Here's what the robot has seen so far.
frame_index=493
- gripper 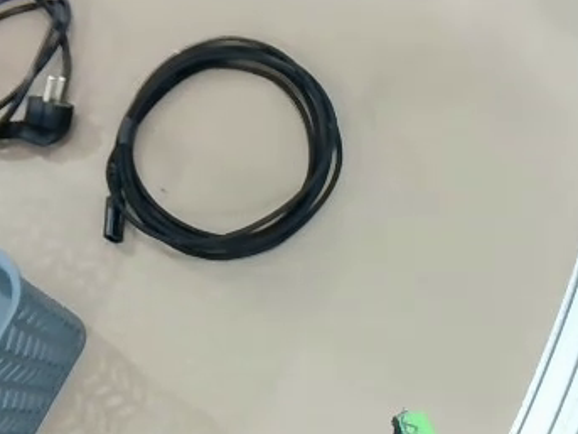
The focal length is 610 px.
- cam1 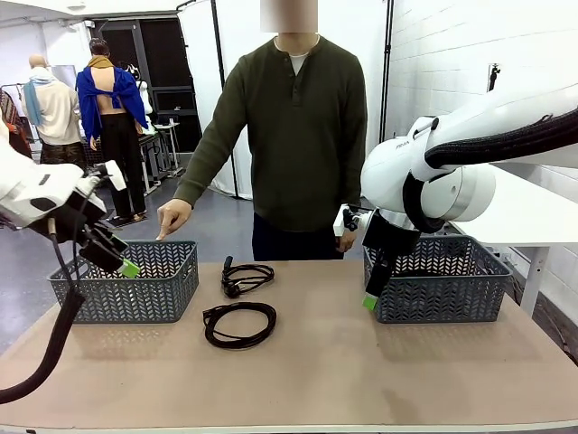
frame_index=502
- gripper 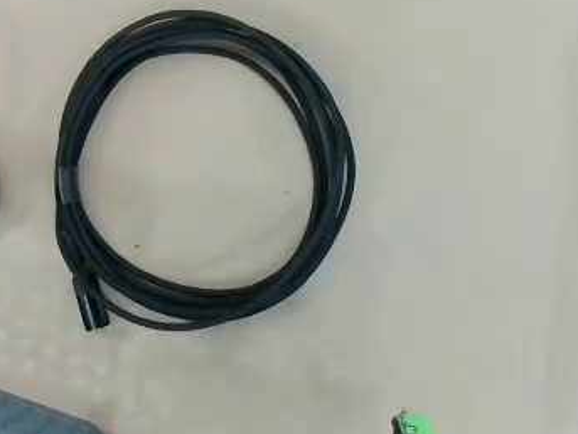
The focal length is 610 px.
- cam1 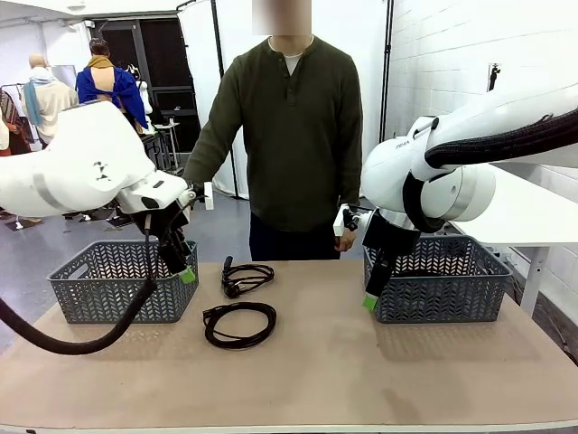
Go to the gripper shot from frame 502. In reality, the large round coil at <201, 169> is 16 centimeters wide.
